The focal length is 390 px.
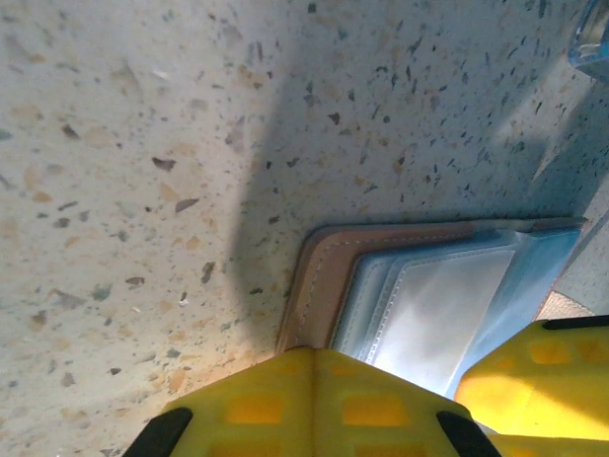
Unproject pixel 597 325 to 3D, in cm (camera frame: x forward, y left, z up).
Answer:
(12.3, -9.6, -3.2)

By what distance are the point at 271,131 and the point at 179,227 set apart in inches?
0.85

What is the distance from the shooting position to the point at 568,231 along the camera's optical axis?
0.155m

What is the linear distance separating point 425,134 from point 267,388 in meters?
0.063

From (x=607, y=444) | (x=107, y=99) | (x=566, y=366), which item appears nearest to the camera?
(x=107, y=99)

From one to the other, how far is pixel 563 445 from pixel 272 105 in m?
0.104

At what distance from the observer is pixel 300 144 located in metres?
0.067

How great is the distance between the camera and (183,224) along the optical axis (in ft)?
0.201

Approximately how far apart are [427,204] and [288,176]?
4.6 centimetres

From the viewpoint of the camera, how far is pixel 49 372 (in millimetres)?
60

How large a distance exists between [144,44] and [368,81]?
0.128 feet

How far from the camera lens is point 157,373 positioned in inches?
2.86

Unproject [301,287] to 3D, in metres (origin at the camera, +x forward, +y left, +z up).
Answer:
(0.082, 0.001, -0.013)

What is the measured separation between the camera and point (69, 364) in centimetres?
6.1

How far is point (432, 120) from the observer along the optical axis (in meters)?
0.085

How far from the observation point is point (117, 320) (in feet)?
0.205

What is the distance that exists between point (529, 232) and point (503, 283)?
22 mm

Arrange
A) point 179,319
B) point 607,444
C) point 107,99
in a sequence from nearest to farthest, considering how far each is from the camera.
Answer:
point 107,99 < point 179,319 < point 607,444

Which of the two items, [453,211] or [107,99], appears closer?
[107,99]

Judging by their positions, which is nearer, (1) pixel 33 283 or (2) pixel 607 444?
(1) pixel 33 283

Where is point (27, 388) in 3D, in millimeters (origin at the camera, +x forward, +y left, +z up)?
(59, 42, -24)

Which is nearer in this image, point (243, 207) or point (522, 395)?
point (243, 207)

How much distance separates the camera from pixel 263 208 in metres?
0.069
